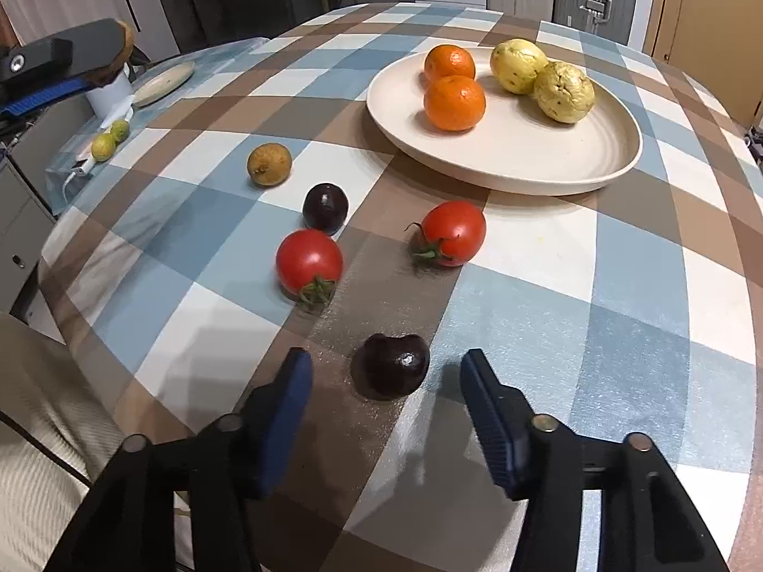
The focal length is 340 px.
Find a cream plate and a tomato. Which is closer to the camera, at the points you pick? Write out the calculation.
Cream plate: at (518, 150), depth ≈ 20.1 cm
Tomato: at (453, 228), depth ≈ 14.3 cm
Depths: 14.3 < 20.1
Answer: tomato
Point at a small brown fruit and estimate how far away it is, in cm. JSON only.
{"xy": [268, 165], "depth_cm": 19.0}
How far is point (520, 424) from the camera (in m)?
0.076
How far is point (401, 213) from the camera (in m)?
0.182
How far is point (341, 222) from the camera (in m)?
0.173
